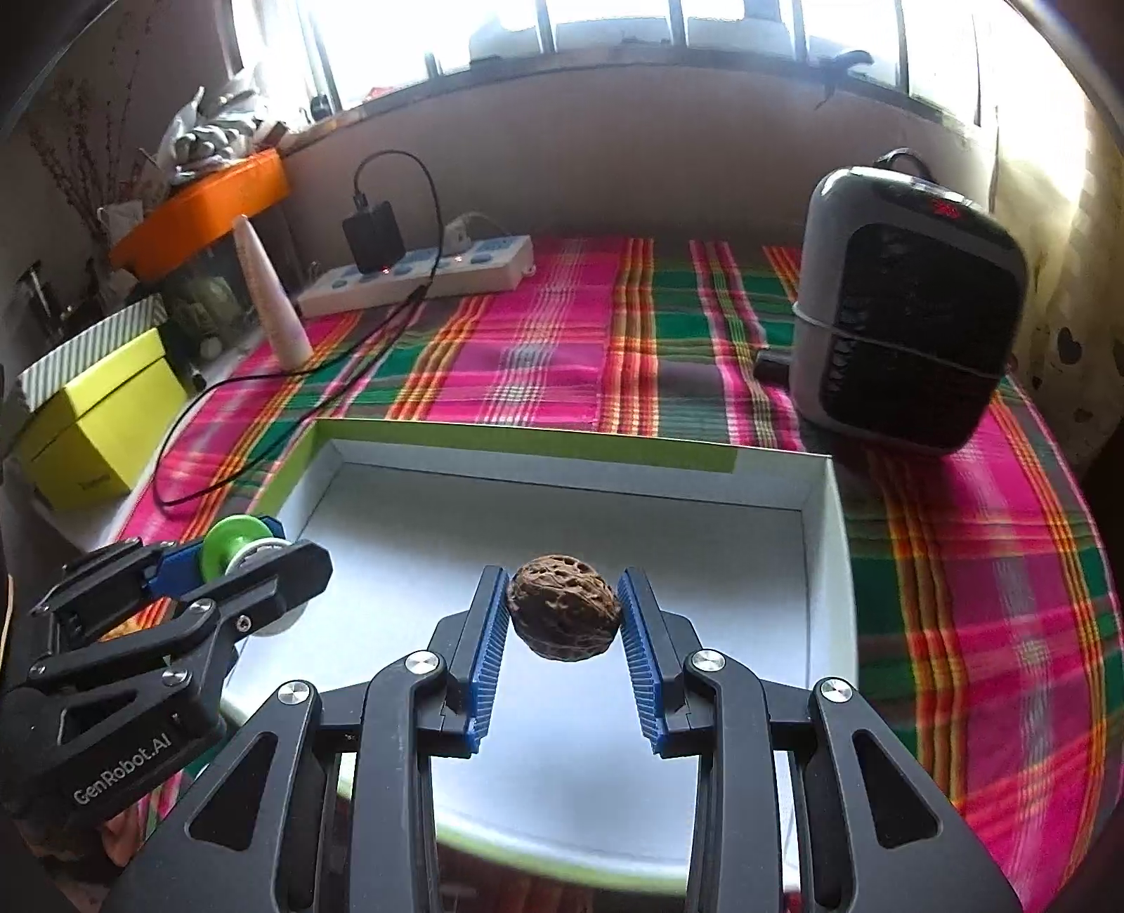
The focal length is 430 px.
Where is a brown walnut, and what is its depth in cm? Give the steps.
Location: (563, 609)
Opposite edges: (512, 621), (614, 594)
Apparent span = sqrt((614 - 512)^2 + (621 - 594)^2) = 106 px
True span ≈ 2.7 cm
Depth = focal length * true span / apparent span = 430 * 2.7 / 106 = 11.0 cm
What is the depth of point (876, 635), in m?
0.12
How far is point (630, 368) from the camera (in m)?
0.24
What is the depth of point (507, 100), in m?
0.34
